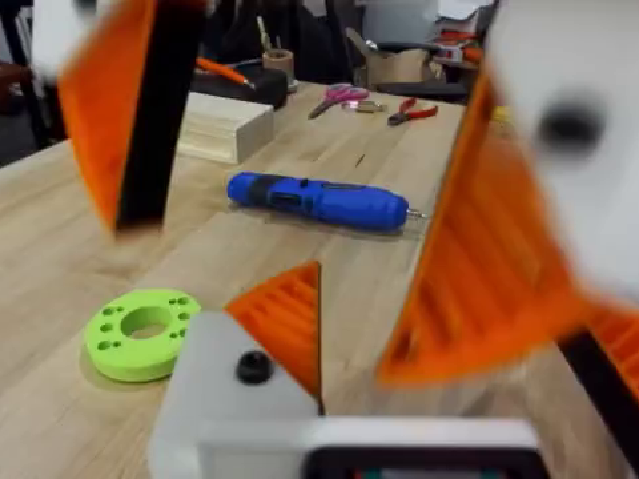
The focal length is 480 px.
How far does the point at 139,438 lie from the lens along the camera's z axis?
309 mm

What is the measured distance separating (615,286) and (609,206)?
0.052 feet

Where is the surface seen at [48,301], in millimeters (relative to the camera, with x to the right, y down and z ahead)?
(-234, 53, 415)

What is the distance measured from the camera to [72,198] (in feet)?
1.867

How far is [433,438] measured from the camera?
8.4 cm

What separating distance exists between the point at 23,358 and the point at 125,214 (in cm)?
25.8

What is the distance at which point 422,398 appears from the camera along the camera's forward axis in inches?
13.65

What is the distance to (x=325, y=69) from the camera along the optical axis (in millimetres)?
1652

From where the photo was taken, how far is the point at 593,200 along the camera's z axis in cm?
9.6

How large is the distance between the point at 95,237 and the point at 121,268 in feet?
0.225

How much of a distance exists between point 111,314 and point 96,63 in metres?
0.267

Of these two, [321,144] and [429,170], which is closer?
[429,170]

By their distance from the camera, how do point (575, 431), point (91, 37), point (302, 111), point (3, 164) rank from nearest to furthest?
point (91, 37) < point (575, 431) < point (302, 111) < point (3, 164)

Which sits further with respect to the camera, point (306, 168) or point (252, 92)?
point (252, 92)

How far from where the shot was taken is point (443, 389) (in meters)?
0.355

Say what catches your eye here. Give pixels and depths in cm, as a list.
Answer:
- pale wooden block (218, 127): 65.9 cm

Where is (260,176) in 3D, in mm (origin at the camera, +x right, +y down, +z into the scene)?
(-68, -73, 557)

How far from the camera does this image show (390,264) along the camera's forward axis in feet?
1.591
